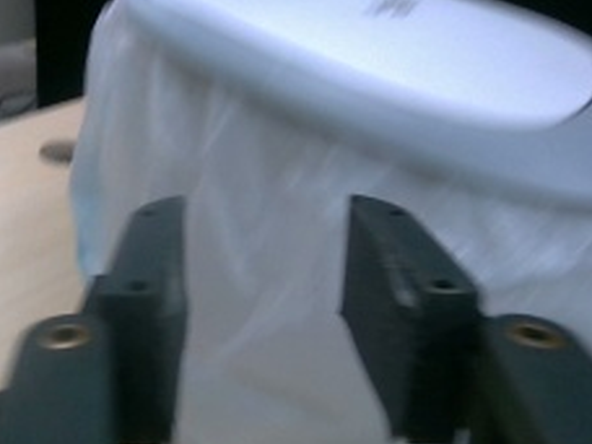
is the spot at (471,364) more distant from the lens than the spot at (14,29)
No
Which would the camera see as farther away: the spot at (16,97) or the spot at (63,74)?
The spot at (16,97)
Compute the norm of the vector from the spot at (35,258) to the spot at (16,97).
1.7 metres
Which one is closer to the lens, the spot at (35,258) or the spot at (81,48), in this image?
The spot at (35,258)
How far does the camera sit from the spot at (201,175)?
0.2 metres
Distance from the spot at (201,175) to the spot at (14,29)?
1.8 metres
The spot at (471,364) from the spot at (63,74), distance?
1.7 metres
